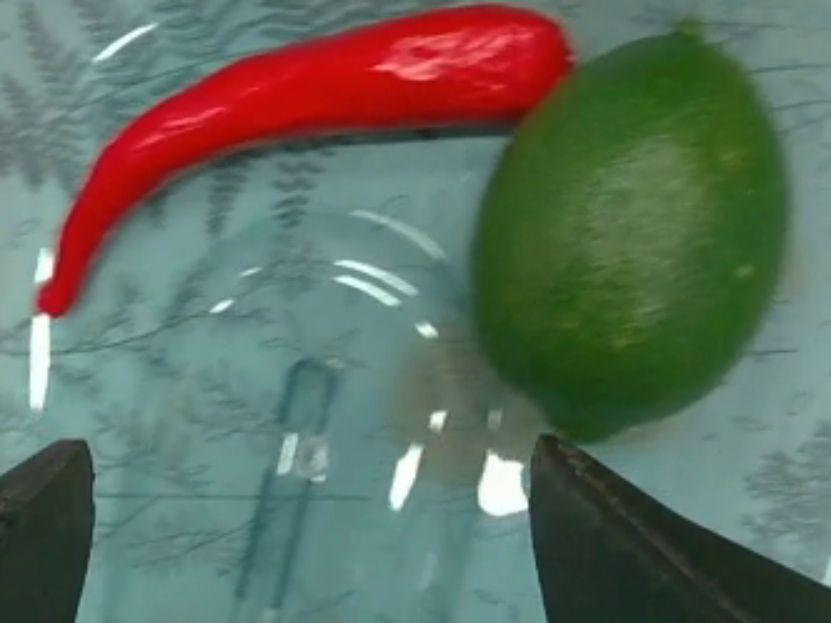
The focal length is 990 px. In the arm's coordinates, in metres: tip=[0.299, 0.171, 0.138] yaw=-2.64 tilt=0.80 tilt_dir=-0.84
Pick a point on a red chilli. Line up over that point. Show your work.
Red chilli: pixel (459, 63)
Spot straight below the gripper: (421, 362)
Gap right in the picture: about 0.013 m
Gap up in the picture: about 0.075 m
Picture right, in the arm's axes = (cos(yaw), sin(yaw)) = (cos(-2.64), sin(-2.64)) = (-0.877, -0.481)
Picture up, in the arm's axes = (-sin(yaw), cos(yaw)) = (0.481, -0.877)
Move = gap right * picture right + gap up * picture up = 0.013 * (-0.877, -0.481) + 0.075 * (0.481, -0.877) = (0.025, -0.072) m
Goal = tip + move = (0.299, 0.171) + (0.025, -0.072) = (0.324, 0.099) m
Distance to move = sqrt(0.025^2 + (-0.072)^2) = 0.076 m
Lined up already (within 0.02 m)? 0.076 >= 0.02, so no
